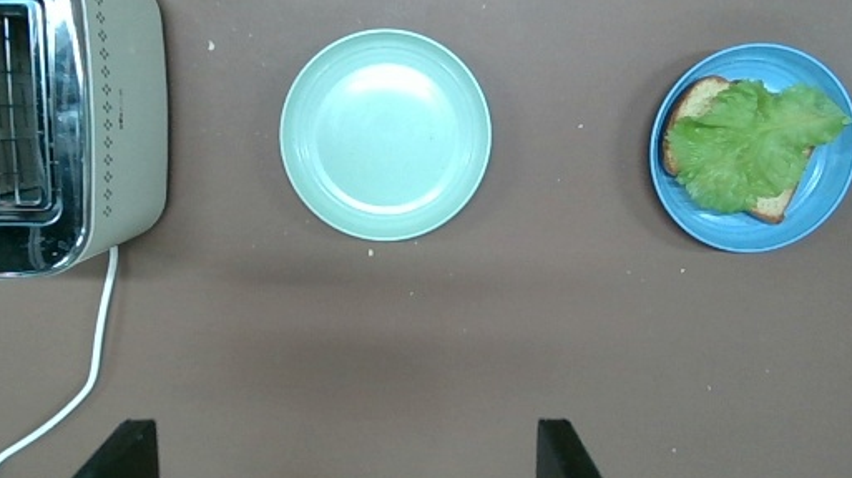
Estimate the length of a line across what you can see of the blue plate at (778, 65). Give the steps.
Physical span ≈ 19.7 cm
Edge pixels: (754, 43), (754, 251)
Span in the image = 251 - 43 = 208 px
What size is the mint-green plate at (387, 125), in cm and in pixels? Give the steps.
Physical span ≈ 19.8 cm
Edge pixels: (386, 30), (386, 239)
Span in the image = 239 - 30 = 209 px
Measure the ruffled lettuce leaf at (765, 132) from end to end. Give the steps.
Physical span ≈ 15.1 cm
Edge pixels: (685, 186), (825, 94)
Span in the image = √((825 - 685)² + (186 - 94)²) = 168 px
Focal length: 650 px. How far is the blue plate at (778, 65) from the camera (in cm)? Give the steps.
Distance = focal length · physical span / span in the image = 650 · 19.7 / 208 = 61.6 cm
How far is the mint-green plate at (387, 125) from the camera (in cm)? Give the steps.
Distance = focal length · physical span / span in the image = 650 · 19.8 / 209 = 61.6 cm
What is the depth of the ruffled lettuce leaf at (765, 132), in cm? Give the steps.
Distance = focal length · physical span / span in the image = 650 · 15.1 / 168 = 58.4 cm
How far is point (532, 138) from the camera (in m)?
0.628
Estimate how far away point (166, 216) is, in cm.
64.0
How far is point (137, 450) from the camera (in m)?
0.138
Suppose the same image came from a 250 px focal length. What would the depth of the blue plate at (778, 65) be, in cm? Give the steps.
Distance = focal length · physical span / span in the image = 250 · 19.7 / 208 = 23.7 cm
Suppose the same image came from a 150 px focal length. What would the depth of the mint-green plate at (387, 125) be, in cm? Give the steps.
Distance = focal length · physical span / span in the image = 150 · 19.8 / 209 = 14.2 cm
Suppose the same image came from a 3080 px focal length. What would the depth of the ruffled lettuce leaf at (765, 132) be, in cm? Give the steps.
Distance = focal length · physical span / span in the image = 3080 · 15.1 / 168 = 276.8 cm
